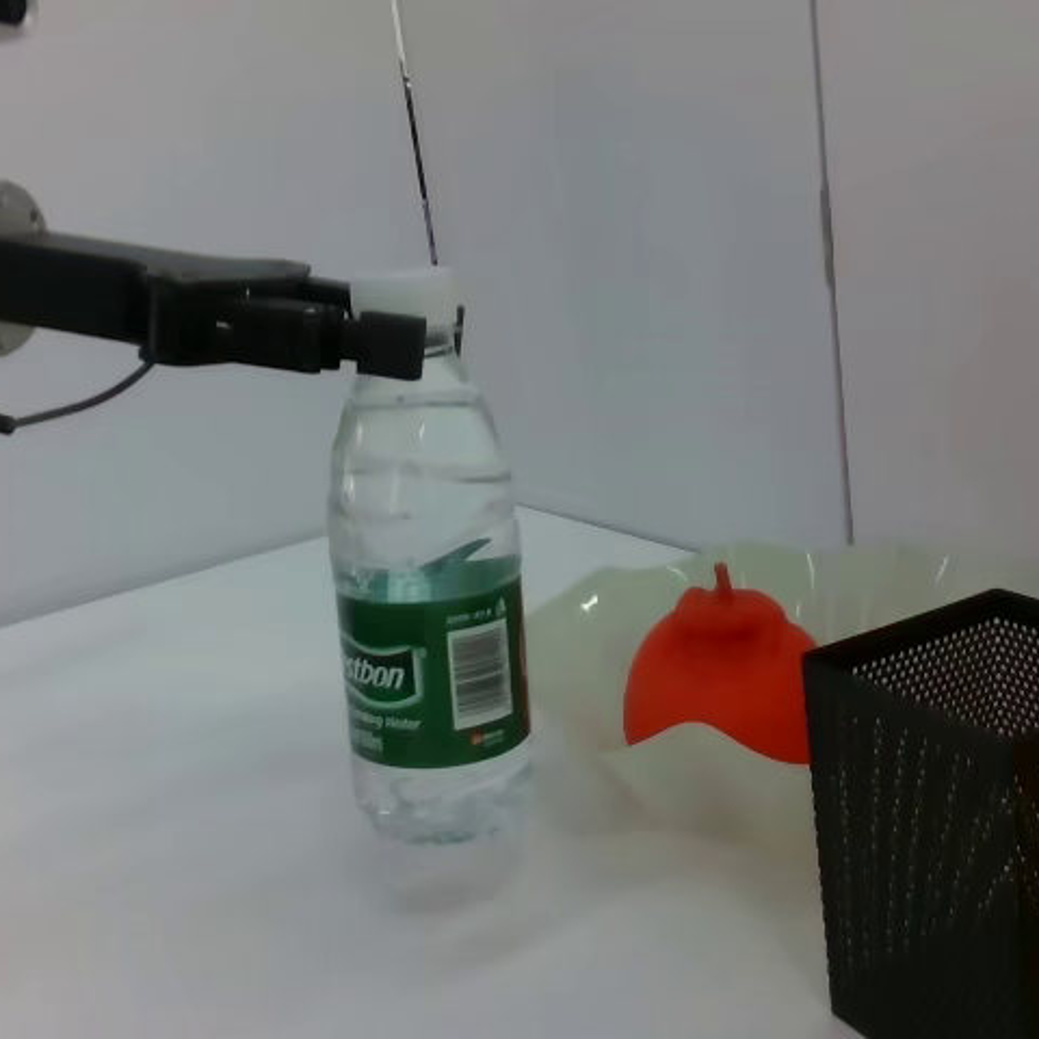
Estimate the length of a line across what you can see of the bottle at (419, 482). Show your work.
True size ~ 19.4 cm
Opposite edges: (403, 272), (448, 847)
Size in the image = sqrt((448 - 403)**2 + (847 - 272)**2) = 577 px
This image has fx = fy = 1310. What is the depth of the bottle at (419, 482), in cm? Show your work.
Distance = focal length * true size / size in the image = 1310 * 19.4 / 577 = 44.0 cm
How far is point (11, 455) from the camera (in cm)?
86.5
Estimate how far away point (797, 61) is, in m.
0.63
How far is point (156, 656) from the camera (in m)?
0.77
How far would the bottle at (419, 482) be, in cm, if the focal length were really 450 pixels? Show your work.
Distance = focal length * true size / size in the image = 450 * 19.4 / 577 = 15.1 cm
